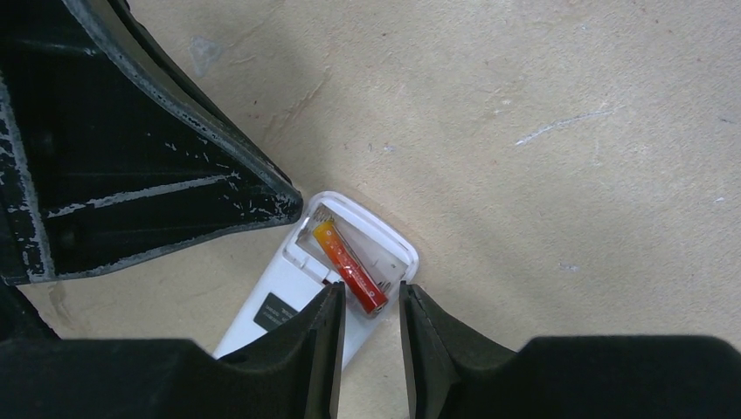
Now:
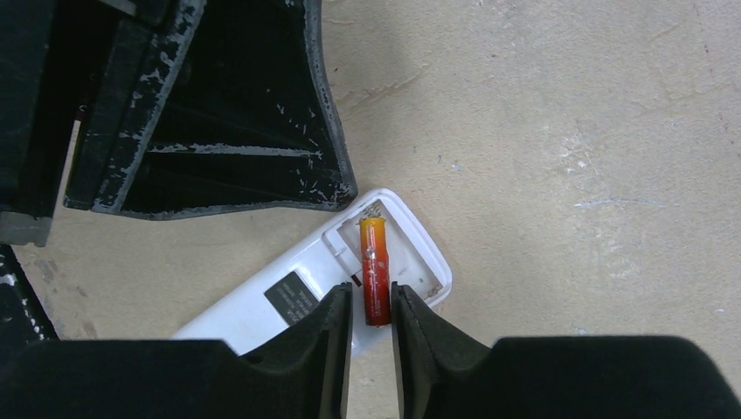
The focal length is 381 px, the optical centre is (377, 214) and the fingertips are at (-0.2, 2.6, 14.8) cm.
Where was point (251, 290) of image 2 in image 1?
[243, 320]
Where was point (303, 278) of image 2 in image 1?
[280, 296]
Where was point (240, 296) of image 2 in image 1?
[236, 329]
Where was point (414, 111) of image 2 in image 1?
[333, 112]
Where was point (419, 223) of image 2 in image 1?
[370, 213]
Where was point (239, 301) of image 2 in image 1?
[236, 333]
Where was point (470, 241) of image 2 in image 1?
[427, 214]
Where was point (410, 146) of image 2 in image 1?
[340, 145]
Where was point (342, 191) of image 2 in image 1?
[283, 202]
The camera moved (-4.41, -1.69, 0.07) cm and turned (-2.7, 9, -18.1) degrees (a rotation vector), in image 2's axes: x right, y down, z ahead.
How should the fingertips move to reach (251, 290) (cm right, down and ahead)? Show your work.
Match in image 1: (243, 320)
Lens distortion: small
With the camera's turn undone = (243, 320) rotated by (2.7, -9, 18.1) degrees = (148, 249)
Shift in x = 148 − 251 = -103 px
Pixels from centre = 148 − 377 = -229 px
Depth = (focal length × move right − pixels from centre × move ahead) / shift = (381 × (-4.41) − (-229) × 0.07) / (-103) = (-1680.21 − (-16.03)) / (-103) = -1664.18 / (-103) = 16.2 cm
Right of the camera = (x − centre x) × depth / focal length = (251 − 377) × 16.2 / 381 = -5.4 cm
Down from the camera = (y − centre y) × depth / focal length = (290 − 214) × 16.2 / 381 = 3.2 cm
From the fingertips = (right, down, depth) − fingertips = (-5.4, 3.2, 16.2) − (-0.2, 2.6, 14.8) = (-5.2, 0.6, 1.4) cm
Is that point where the fingertips would close? no
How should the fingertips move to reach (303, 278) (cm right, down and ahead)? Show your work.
Match in image 1: (280, 296)
Lens distortion: small
With the camera's turn undone = (280, 296) rotated by (2.7, -9, 18.1) degrees = (196, 236)
Shift in x = 196 − 303 = -107 px
Pixels from centre = 196 − 377 = -181 px
Depth = (focal length × move right − pixels from centre × move ahead) / shift = (381 × (-4.41) − (-181) × 0.07) / (-107) = (-1680.21 − (-12.67)) / (-107) = -1667.54 / (-107) = 15.6 cm
Right of the camera = (x − centre x) × depth / focal length = (303 − 377) × 15.6 / 381 = -3.0 cm
Down from the camera = (y − centre y) × depth / focal length = (278 − 214) × 15.6 / 381 = 2.6 cm
From the fingertips = (right, down, depth) − fingertips = (-3.0, 2.6, 15.6) − (-0.2, 2.6, 14.8) = (-2.8, 0.0, 0.8) cm
Is that point where the fingertips would close? maybe
